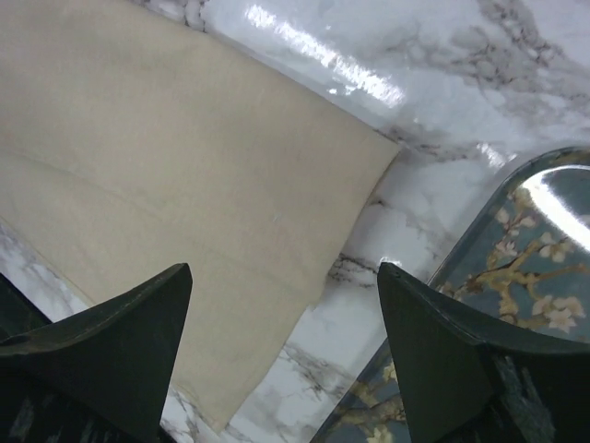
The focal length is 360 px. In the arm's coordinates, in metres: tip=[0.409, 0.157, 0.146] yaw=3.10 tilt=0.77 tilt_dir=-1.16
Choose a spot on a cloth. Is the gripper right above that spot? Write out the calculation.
Cloth: at (157, 149)
Spot straight below the gripper: (356, 218)
Offset right in the picture ≈ -0.180 m
Offset up in the picture ≈ 0.051 m
Picture right, in the arm's axes = (cos(yaw), sin(yaw)) = (cos(3.10), sin(3.10)) = (-0.999, 0.042)
Picture up, in the arm's axes = (-sin(yaw), cos(yaw)) = (-0.042, -0.999)
Move = offset right × picture right + offset up × picture up = -0.180 × (-0.999, 0.042) + 0.051 × (-0.042, -0.999) = (0.178, -0.059) m
New position = tip + move = (0.409, 0.157) + (0.178, -0.059) = (0.587, 0.098) m
Distance to move = √(0.178² + (-0.059)²) = 0.188 m
Lined up (within 0.02 m)? 0.188 ≥ 0.02, so no
